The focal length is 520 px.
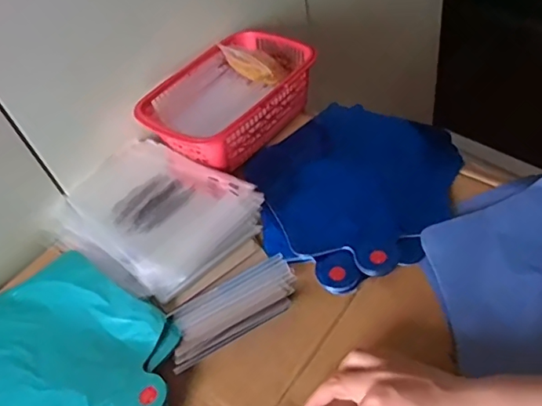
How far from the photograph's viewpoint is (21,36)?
0.666 m

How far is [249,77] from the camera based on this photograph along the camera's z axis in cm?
66.3

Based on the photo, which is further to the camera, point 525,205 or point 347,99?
point 347,99

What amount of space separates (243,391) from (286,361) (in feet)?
0.152

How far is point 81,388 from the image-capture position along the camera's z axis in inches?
18.87

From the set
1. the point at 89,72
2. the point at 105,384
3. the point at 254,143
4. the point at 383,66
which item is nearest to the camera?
the point at 105,384

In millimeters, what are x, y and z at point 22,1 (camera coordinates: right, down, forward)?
(-302, -246, 658)

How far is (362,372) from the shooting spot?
409 mm

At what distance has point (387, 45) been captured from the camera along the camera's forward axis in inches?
60.41

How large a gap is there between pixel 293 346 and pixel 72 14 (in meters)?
0.510

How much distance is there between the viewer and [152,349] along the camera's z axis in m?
0.490

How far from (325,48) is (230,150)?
3.635 feet

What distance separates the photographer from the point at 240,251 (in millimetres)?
551

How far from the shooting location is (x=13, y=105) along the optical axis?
0.672m

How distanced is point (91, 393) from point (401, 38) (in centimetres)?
132.3

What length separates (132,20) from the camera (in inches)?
28.62

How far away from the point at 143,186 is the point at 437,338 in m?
0.372

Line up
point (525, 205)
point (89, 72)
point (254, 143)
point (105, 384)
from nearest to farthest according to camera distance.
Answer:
point (105, 384) < point (525, 205) < point (254, 143) < point (89, 72)

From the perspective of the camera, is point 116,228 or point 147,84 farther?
point 147,84

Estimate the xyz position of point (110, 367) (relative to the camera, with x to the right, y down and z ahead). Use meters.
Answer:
(-0.145, 0.150, 0.487)

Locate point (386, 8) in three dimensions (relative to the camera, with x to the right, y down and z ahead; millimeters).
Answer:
(326, -550, 1463)

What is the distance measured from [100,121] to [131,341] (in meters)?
0.355

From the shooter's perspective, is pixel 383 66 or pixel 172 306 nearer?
pixel 172 306
